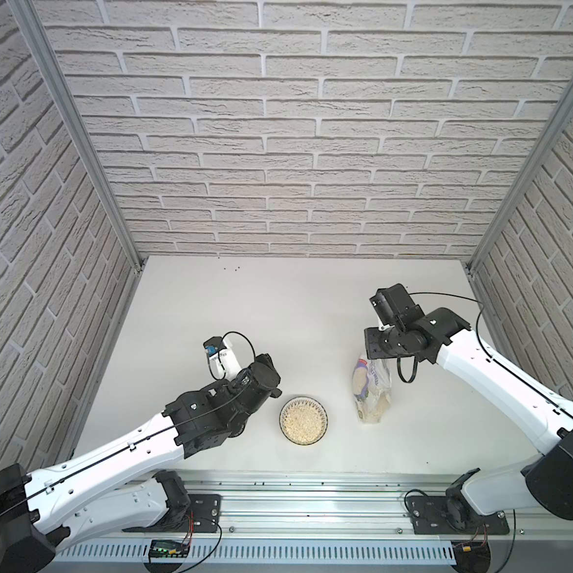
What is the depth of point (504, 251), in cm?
110.6
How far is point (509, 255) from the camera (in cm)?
107.9
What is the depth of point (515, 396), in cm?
45.9
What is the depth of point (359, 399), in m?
0.868
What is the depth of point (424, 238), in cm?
118.4
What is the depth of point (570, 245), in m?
0.843
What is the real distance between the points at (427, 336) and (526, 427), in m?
0.172
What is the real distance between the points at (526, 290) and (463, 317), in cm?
59.1
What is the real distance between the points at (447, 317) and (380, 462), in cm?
45.2
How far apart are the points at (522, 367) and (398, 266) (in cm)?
47.6
